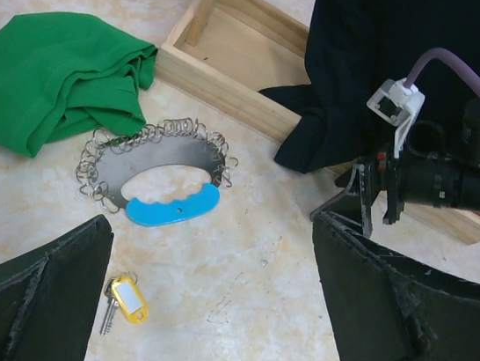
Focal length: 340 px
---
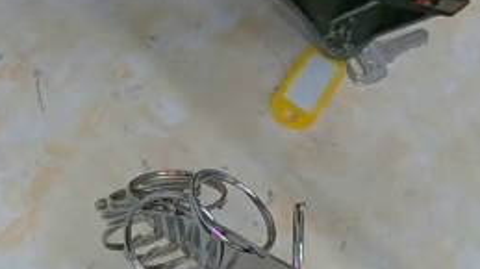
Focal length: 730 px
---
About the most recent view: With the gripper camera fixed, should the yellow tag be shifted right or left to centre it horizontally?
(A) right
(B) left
(B)
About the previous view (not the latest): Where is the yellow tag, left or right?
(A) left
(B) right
(A)
